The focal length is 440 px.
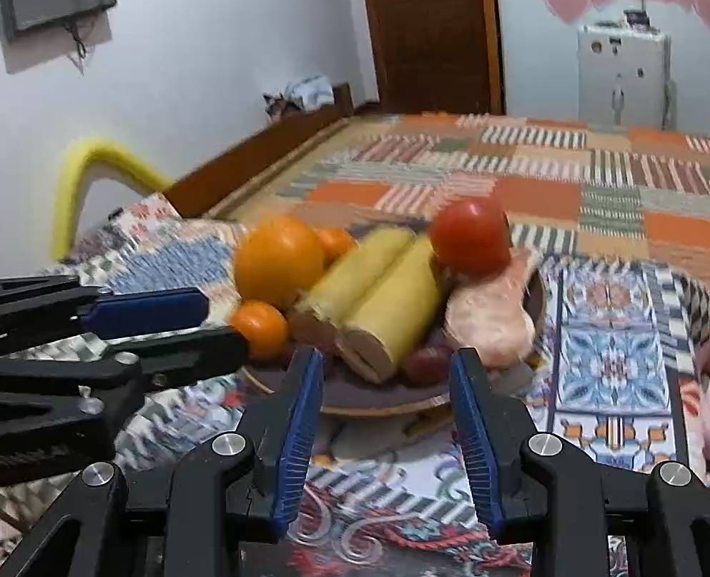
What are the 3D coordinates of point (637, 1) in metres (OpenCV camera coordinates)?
(1.224, -1.235, 1.331)

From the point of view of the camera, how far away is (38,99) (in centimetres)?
100.1

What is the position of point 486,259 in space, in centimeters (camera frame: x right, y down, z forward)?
(7.4, -1.6, 24.2)

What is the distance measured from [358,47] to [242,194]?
84.84 inches

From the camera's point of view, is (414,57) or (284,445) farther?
(414,57)

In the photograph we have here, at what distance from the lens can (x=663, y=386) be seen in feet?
0.637

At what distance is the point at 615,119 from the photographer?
1.415m

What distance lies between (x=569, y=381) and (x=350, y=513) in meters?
0.134

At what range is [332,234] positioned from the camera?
30.9 cm

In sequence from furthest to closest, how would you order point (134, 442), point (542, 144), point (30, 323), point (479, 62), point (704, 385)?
point (479, 62), point (542, 144), point (704, 385), point (134, 442), point (30, 323)

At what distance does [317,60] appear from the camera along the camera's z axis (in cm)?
229.6

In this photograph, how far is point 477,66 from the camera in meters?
2.379

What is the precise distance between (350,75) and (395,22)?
0.460 m

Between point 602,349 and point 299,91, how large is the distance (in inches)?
76.10

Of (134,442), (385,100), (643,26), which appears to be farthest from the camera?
(385,100)

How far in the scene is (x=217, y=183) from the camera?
3.205 ft

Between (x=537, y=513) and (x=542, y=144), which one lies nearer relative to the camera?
(x=537, y=513)

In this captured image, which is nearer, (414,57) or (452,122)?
(452,122)

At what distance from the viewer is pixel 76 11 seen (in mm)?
956

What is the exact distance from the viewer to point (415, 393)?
210mm

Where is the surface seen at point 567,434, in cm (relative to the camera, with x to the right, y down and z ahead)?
(10.3, 7.4, 19.2)

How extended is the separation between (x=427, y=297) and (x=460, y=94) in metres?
2.667

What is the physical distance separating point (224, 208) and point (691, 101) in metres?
1.990
